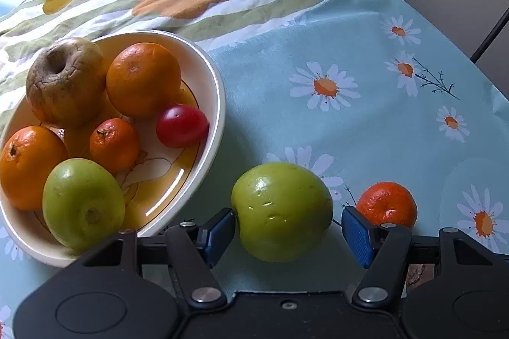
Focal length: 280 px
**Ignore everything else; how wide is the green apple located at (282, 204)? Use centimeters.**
I'd say 4.6 centimeters.

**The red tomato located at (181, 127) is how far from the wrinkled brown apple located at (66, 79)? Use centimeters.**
Approximately 9.5 centimeters.

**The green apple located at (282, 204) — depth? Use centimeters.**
Roughly 12.4 centimeters.

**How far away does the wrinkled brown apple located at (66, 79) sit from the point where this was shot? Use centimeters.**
Maybe 14.3 centimeters.

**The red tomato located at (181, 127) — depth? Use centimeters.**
Depth: 16.9 centimeters.

